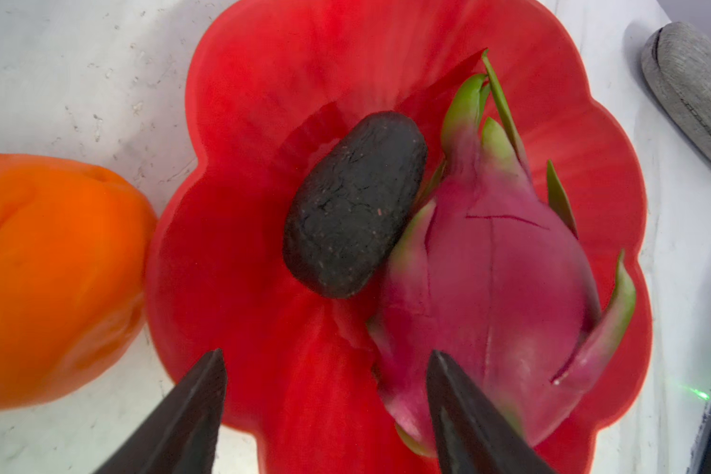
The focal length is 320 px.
A robot computes the horizontal offset from the orange seen at (x=12, y=277) to the pink dragon fruit seen at (x=492, y=289) in image pixels, with x increasing rightward. Is that offset negative or positive?
A) positive
B) negative
Answer:
A)
Does dragging the pink dragon fruit seen at (x=492, y=289) rightward take it away from the middle of the image?
A) yes
B) no
Answer:
A)
If the camera had to face away from the orange seen at (x=12, y=277), which way would it rotate, left or right?
A) right
B) left
Answer:
A)
